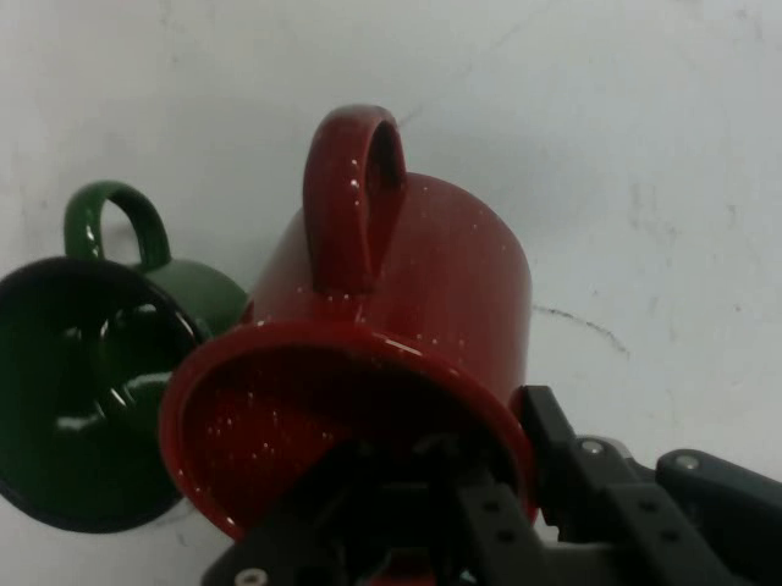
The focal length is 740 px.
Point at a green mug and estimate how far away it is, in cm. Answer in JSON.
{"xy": [95, 335], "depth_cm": 30.6}
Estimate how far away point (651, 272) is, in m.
0.294
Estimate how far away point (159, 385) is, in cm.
31.9
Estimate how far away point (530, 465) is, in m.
0.149
